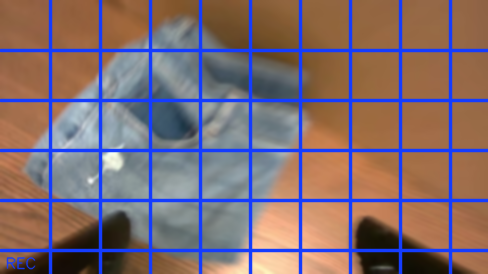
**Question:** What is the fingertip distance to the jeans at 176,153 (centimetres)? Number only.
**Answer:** 15.9

